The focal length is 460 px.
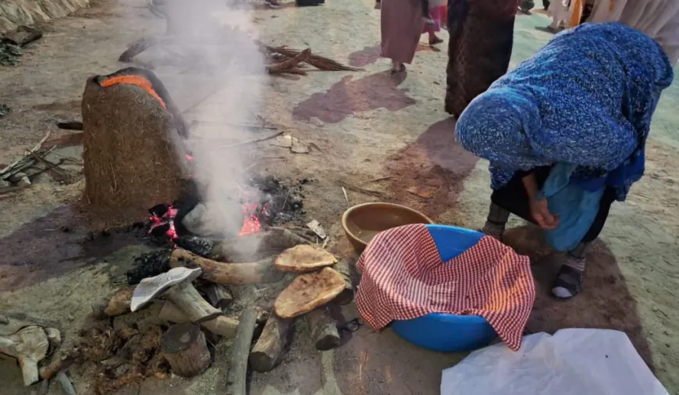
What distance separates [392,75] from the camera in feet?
21.4

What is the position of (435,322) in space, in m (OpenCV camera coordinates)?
(0.48, 0.62, 2.29)

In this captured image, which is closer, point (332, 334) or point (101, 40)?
point (332, 334)

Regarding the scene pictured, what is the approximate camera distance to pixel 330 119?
5168mm

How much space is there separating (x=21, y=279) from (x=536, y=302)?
3.22m

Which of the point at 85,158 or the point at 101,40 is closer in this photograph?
the point at 85,158

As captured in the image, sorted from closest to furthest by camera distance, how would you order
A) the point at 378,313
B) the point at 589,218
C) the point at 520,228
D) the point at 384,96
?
the point at 378,313, the point at 589,218, the point at 520,228, the point at 384,96

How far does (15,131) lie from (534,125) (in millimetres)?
4661

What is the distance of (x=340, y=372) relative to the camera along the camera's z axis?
244cm

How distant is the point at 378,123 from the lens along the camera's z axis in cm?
518

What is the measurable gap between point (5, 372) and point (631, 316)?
3.57 metres

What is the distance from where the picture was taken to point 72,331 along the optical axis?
2.54 meters

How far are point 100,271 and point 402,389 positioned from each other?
197 centimetres

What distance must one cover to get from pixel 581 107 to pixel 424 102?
12.0 ft

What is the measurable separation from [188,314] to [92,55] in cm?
562

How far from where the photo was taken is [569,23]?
149 inches

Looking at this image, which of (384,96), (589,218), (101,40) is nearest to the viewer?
(589,218)

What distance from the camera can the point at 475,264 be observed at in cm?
277

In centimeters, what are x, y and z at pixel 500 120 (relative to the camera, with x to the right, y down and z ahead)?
(75, -36, 214)

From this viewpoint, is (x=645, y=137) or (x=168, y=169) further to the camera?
(x=168, y=169)

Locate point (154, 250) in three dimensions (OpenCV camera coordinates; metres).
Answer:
(-1.22, 0.35, 3.04)

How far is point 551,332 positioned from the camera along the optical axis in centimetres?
273

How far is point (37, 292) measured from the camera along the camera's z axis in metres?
2.77
